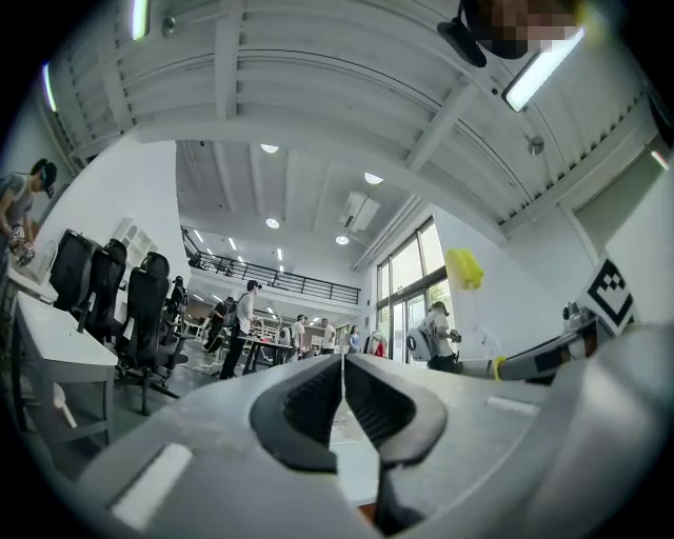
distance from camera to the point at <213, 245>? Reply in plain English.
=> The range from the camera to the point at <213, 245> is 6.64 meters.
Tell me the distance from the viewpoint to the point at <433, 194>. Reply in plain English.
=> Relative to the camera, the point at <433, 194> sits at a depth of 1.38 meters.
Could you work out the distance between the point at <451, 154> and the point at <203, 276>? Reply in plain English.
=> The point at <451, 154> and the point at <203, 276> sit about 7.88 meters from each other.
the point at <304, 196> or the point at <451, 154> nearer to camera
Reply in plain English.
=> For the point at <304, 196> versus the point at <451, 154>, closer to the camera is the point at <451, 154>.
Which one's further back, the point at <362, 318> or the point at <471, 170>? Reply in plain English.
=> For the point at <362, 318> versus the point at <471, 170>, the deeper object is the point at <362, 318>.
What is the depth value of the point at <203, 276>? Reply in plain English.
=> The distance from the camera to the point at <203, 276> comes out to 5.23 meters.
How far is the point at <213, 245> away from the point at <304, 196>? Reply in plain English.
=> The estimated distance from the point at <304, 196> to the point at <213, 245> is 5.37 meters.
